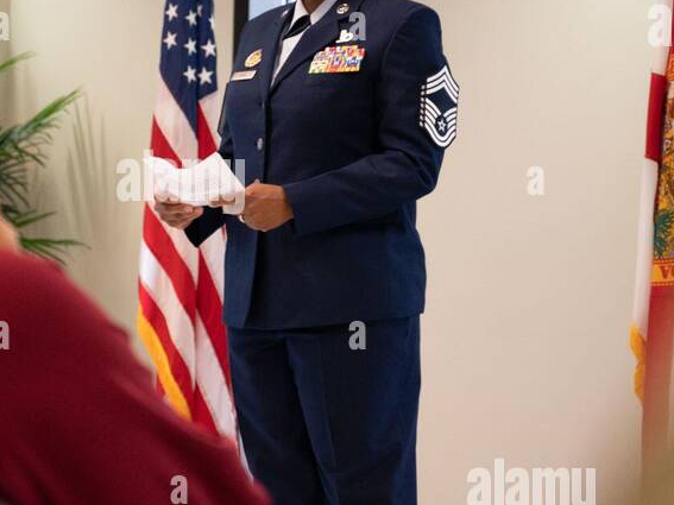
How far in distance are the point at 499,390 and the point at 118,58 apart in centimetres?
168

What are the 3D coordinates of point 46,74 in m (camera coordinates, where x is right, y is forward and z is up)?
(-0.99, 5.54, 0.61)

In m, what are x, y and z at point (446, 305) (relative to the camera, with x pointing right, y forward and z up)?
(0.32, 4.92, -0.16)

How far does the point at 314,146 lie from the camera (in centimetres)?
339

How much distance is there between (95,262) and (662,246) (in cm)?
216

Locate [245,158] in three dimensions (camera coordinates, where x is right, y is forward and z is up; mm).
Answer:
(-196, 3511, 201)

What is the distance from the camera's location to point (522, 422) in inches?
189

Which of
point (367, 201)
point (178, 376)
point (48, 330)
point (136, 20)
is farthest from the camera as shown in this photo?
point (136, 20)

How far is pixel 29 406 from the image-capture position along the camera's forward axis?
1208 millimetres

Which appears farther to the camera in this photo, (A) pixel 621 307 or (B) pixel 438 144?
(A) pixel 621 307

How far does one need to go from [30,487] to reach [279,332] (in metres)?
2.15

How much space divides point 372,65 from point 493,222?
1548 mm

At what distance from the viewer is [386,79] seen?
3350mm

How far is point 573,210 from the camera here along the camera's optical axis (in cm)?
471

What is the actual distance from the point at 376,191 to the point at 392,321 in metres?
0.27

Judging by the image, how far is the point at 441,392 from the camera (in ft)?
16.2

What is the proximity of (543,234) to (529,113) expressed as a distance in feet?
1.14

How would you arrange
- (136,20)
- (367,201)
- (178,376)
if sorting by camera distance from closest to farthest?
(367,201), (178,376), (136,20)

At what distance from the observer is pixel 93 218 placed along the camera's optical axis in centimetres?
545

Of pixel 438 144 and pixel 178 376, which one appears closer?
pixel 438 144

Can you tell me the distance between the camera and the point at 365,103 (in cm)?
339

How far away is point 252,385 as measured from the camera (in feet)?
11.3

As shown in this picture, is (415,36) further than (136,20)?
No
